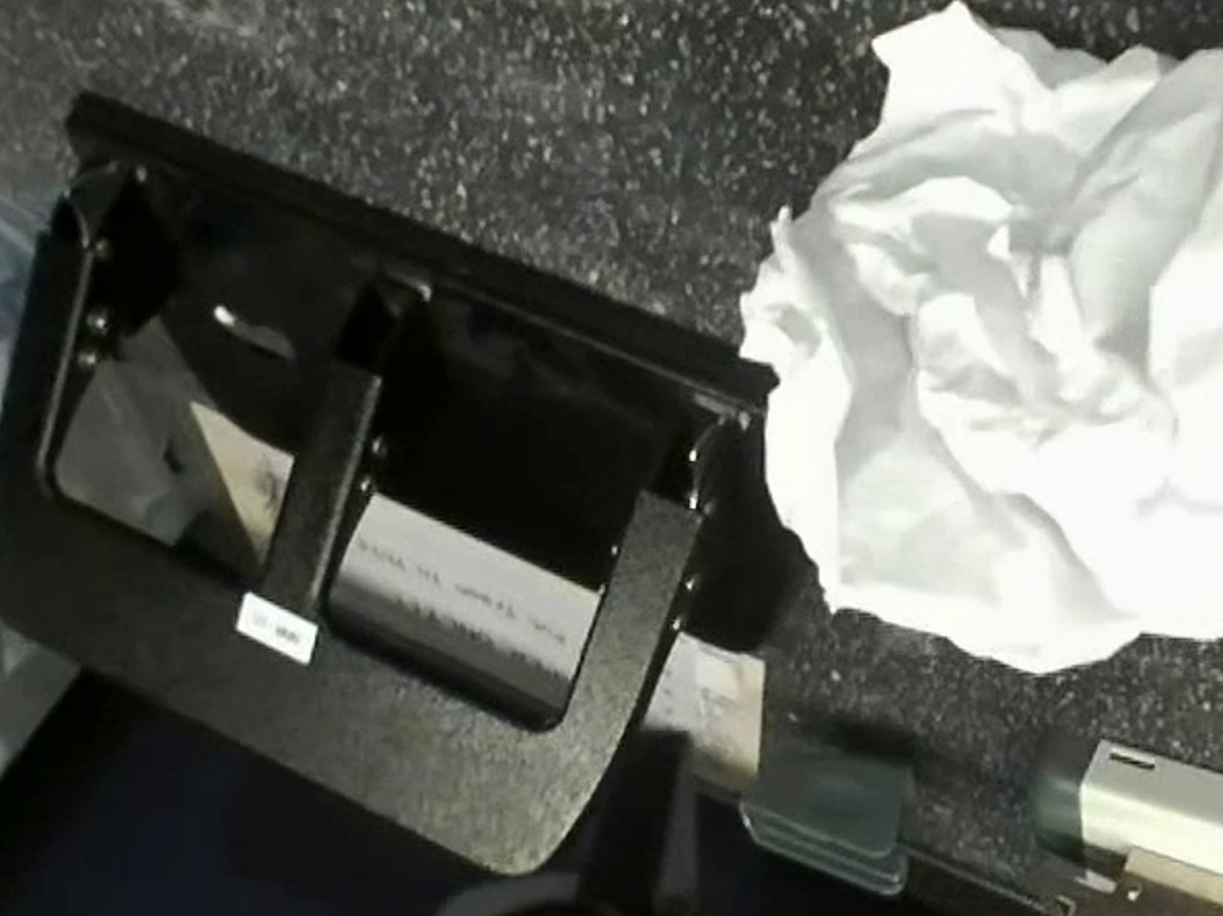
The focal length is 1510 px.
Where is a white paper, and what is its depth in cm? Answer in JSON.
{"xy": [1088, 315], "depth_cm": 22.4}
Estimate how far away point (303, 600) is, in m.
0.460
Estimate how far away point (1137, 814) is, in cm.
49.5
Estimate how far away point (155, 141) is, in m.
0.477
